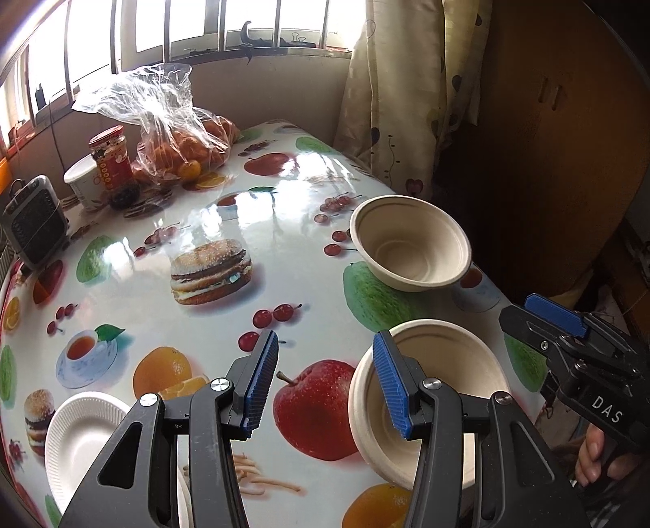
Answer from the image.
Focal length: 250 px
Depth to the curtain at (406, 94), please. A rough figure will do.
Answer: It's roughly 0.40 metres from the lens.
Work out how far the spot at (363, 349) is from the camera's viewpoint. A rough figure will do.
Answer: That's 0.21 metres.
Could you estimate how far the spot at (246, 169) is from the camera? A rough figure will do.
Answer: Roughly 0.40 metres.
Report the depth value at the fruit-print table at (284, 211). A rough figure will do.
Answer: The depth is 0.32 metres.
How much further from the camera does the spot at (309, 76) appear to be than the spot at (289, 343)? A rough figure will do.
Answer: It's 0.32 metres deeper.
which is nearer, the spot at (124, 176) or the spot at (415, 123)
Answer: I'd say the spot at (124, 176).
